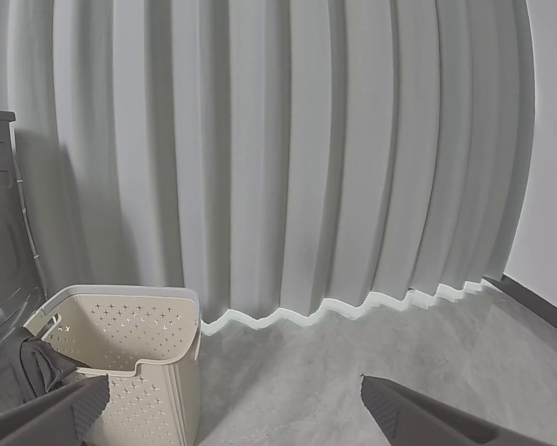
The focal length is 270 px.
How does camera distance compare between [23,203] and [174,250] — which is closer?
[23,203]

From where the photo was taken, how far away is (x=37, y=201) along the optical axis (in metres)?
0.711

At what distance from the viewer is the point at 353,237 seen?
1.097m

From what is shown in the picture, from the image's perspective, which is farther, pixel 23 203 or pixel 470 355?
pixel 470 355

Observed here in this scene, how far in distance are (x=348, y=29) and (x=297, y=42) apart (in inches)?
7.83

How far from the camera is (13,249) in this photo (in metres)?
0.552

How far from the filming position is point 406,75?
3.051 feet

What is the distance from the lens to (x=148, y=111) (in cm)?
75.7

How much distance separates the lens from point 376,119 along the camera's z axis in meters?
0.956

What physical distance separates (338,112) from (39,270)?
1.168 m

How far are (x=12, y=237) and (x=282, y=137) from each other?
3.021 ft

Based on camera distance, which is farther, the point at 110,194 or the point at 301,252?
the point at 301,252

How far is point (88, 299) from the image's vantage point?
58.7 centimetres

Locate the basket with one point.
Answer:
[144, 364]

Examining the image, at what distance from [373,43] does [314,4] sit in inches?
9.63

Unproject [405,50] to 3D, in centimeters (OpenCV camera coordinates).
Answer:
(48.9, -63.9, 89.8)

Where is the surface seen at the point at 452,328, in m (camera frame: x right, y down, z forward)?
(0.786, 0.447, 1.069)

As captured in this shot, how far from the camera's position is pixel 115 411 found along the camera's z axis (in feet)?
1.364
